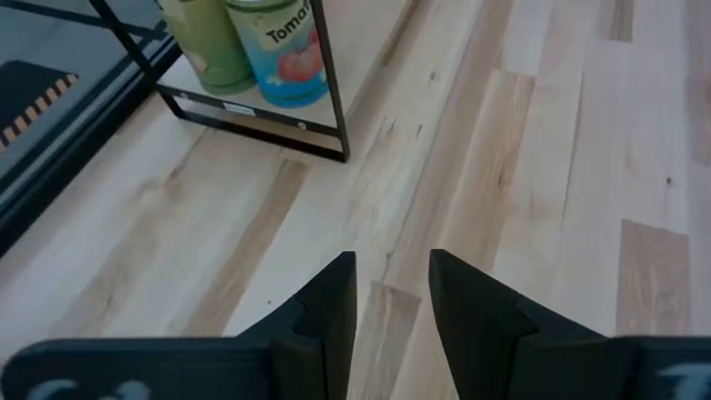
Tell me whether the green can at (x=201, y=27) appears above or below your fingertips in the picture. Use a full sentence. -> In the picture, the green can at (x=201, y=27) is above the fingertips.
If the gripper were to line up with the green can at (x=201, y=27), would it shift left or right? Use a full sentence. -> To center on the green can at (x=201, y=27), the arm must translate left.
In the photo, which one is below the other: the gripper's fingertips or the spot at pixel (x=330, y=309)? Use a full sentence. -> The spot at pixel (x=330, y=309) appears below the gripper's fingertips in the photo.
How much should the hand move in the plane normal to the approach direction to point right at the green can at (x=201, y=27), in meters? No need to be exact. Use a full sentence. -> The alignment correction needed for the green can at (x=201, y=27) in the gripper's frame is 0.13 meters to the left and 0.09 meters up.
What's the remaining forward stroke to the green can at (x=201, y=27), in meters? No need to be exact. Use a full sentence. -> Counting only the direction the gripper points, the green can at (x=201, y=27) is ahead of the jaw tips by 0.21 meters.
